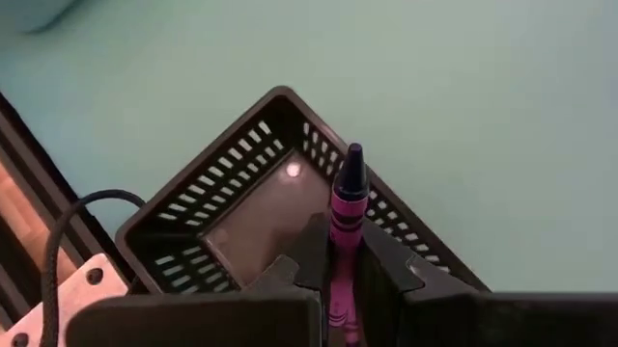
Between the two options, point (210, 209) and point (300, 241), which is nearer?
point (300, 241)

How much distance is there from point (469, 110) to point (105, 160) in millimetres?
243

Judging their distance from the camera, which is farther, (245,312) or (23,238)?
(23,238)

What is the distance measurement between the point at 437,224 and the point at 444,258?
65mm

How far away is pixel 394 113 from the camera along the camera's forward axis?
210mm

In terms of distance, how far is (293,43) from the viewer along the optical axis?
21.2cm

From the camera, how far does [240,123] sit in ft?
0.500

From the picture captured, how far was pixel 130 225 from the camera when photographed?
0.146 m

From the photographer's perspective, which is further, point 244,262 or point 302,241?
point 244,262

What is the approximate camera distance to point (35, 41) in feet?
0.687

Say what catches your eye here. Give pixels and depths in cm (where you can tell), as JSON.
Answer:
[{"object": "black tray", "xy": [183, 208], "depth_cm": 16.9}, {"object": "black cable", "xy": [52, 247]}, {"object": "purple crayon", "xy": [345, 208], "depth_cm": 7.7}]

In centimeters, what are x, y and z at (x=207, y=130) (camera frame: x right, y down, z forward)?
(-6.9, -3.0, 20.5)

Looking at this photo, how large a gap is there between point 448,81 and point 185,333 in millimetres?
222

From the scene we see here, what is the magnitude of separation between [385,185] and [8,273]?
0.741 ft

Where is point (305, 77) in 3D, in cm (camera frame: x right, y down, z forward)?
(-0.4, -6.7, 21.0)

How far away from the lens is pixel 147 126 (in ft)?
0.670

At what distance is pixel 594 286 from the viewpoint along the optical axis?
0.199 m

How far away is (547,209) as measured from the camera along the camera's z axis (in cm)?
20.4
